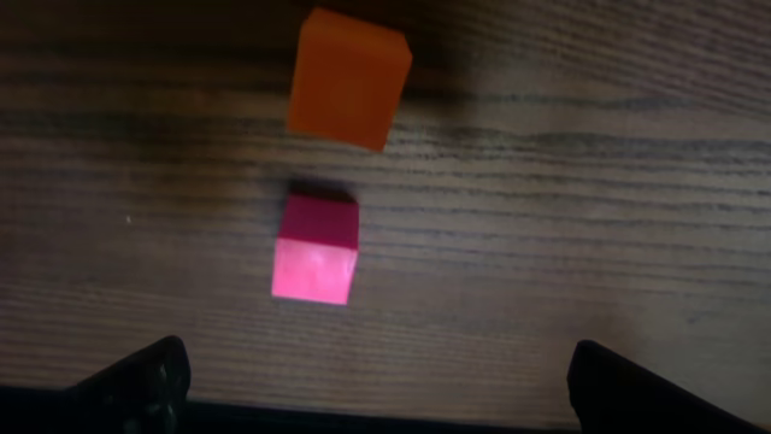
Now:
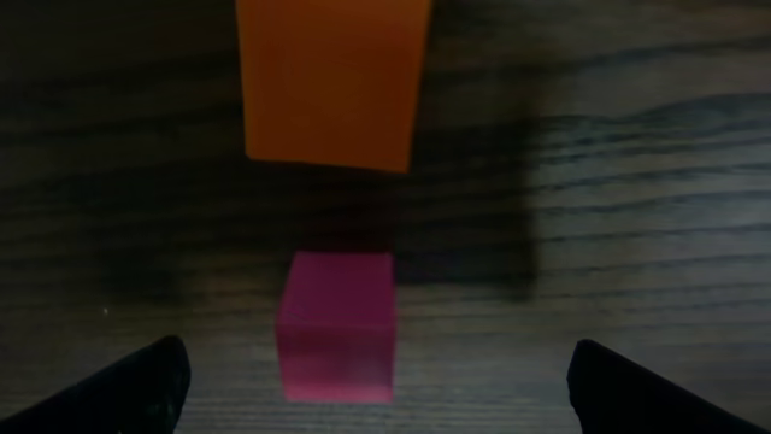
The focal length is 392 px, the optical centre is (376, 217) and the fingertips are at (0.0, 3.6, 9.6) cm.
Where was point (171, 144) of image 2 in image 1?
[213, 103]
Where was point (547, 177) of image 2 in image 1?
[472, 167]
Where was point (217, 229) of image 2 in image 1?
[233, 169]
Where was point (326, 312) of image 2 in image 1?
[312, 237]
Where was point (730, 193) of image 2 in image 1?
[586, 196]
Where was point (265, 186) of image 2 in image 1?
[276, 143]
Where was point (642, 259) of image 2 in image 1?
[528, 234]
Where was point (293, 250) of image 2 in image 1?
[286, 192]
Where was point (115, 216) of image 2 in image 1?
[155, 148]
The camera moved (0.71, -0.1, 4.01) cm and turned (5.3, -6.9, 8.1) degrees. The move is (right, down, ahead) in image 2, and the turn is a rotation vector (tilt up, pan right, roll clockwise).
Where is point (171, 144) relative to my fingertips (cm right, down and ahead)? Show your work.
In image 1: (213, 103)
Lens distortion: small
With the camera's turn undone = (213, 103) rotated by (-5.3, 6.9, -8.1) degrees = (258, 164)
Parallax in x = 258 - 171 = 87 px
Pixels from centre = 258 - 376 = -118 px
Depth = (focal length * move right - pixels from centre * move ahead) / parallax = (392 * 0.71 - (-118) * 4.01) / 87 = (278.32 - (-473.18)) / 87 = 751.5 / 87 = 8.6 cm
Right of the camera = (x - centre x) * depth / focal length = (171 - 376) * 8.6 / 392 = -4.5 cm
Down from the camera = (y - centre y) * depth / focal length = (144 - 217) * 8.6 / 392 = -1.6 cm
Offset = (right, down, depth) - fingertips = (-4.5, -1.6, 8.6) - (0.0, 3.6, 9.6) = (-4.5, -5.2, -1.0) cm
Would closing now pinch that exact spot? no
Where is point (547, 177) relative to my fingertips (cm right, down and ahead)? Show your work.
In image 1: (472, 167)
Lens distortion: small
With the camera's turn undone = (472, 167) rotated by (-5.3, 6.9, -8.1) degrees = (517, 186)
Parallax in x = 517 - 547 = -30 px
Pixels from centre = 517 - 376 = 141 px
Depth = (focal length * move right - pixels from centre * move ahead) / parallax = (392 * 0.71 - 141 * 4.01) / (-30) = (278.32 - 565.41) / (-30) = -287.09 / (-30) = 9.6 cm
Right of the camera = (x - centre x) * depth / focal length = (547 - 376) * 9.6 / 392 = 4.2 cm
Down from the camera = (y - centre y) * depth / focal length = (177 - 217) * 9.6 / 392 = -1.0 cm
Offset = (right, down, depth) - fingertips = (4.2, -1.0, 9.6) - (0.0, 3.6, 9.6) = (4.2, -4.6, 0.0) cm
Would closing now pinch that exact spot? no
